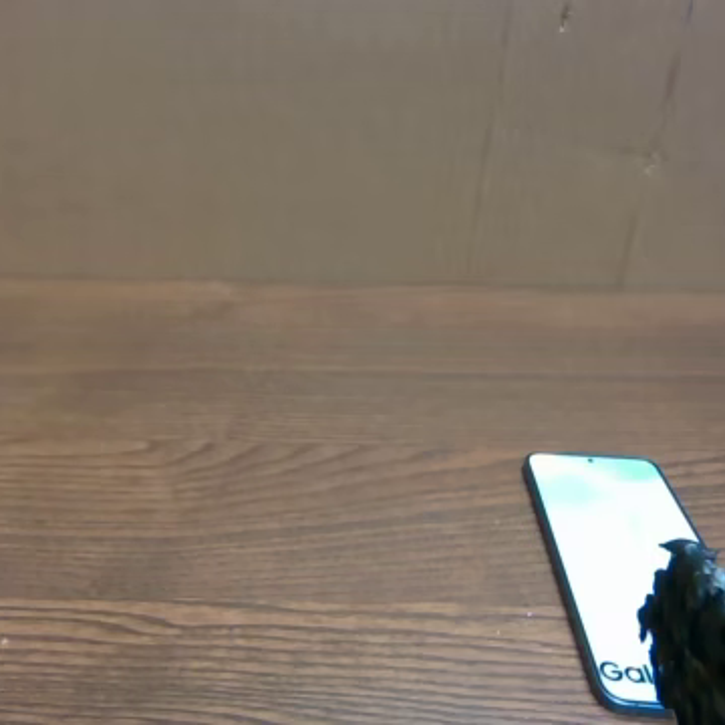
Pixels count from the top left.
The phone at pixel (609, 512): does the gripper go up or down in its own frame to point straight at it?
down
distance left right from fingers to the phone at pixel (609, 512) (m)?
right by 0.165 m
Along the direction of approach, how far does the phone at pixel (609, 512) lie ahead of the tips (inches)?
about 8.0 in
